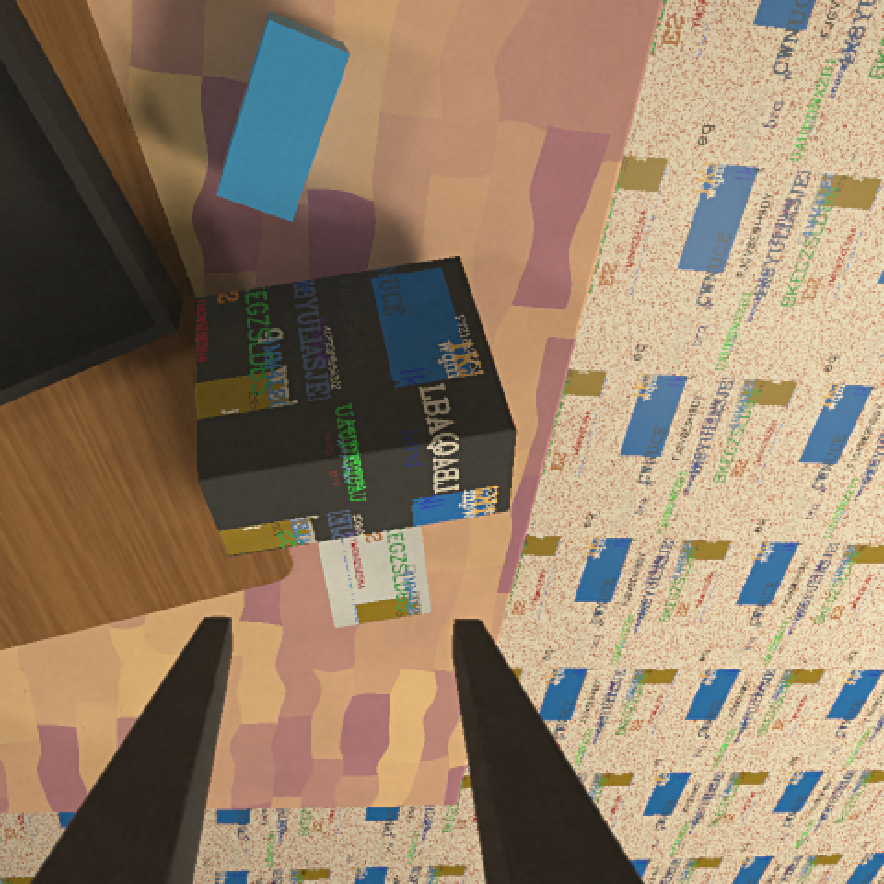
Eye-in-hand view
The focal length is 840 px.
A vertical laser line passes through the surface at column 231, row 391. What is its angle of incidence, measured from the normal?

70°

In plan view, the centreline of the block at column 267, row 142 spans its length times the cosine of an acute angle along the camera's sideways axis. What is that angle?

66°

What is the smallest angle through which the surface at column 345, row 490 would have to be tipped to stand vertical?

70°

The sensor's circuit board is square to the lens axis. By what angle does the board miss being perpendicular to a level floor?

57°

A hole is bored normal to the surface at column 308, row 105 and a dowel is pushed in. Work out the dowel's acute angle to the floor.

90°

